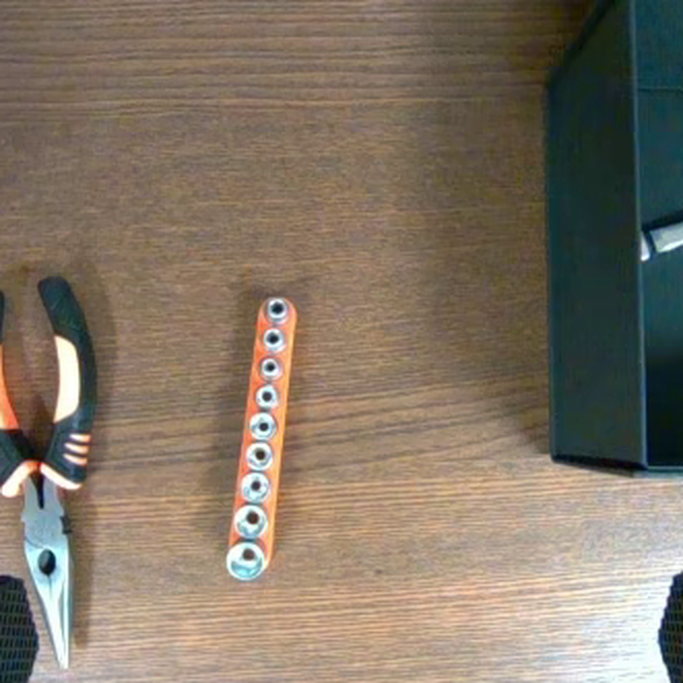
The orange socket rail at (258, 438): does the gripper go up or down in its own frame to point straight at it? down
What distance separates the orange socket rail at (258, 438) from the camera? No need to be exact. 282 mm
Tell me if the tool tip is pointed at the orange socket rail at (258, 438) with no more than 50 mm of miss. no
